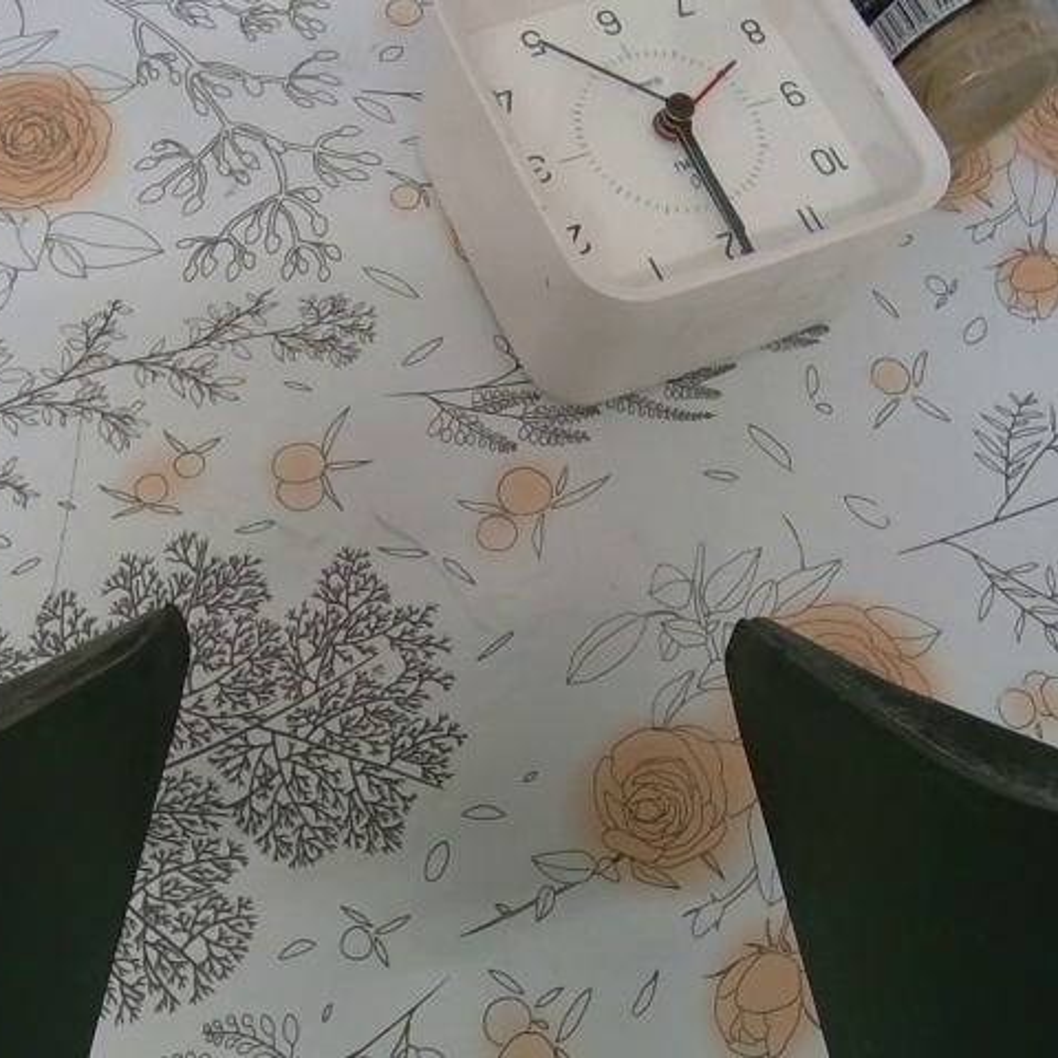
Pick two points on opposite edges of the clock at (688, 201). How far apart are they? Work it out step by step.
Physical size ≈ 10.0 cm
Endpoints: (441, 201), (935, 201)
Size in pixels = 935 - 441 = 494 px
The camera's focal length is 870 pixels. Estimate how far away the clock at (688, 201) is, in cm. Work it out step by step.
Depth = focal length × physical size / size in pixels = 870 × 10.0 / 494 = 17.6 cm
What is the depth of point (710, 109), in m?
0.18
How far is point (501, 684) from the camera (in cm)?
17.2
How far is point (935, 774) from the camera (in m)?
0.08
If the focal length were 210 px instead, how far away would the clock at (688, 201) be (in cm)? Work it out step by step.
Depth = focal length × physical size / size in pixels = 210 × 10.0 / 494 = 4.3 cm
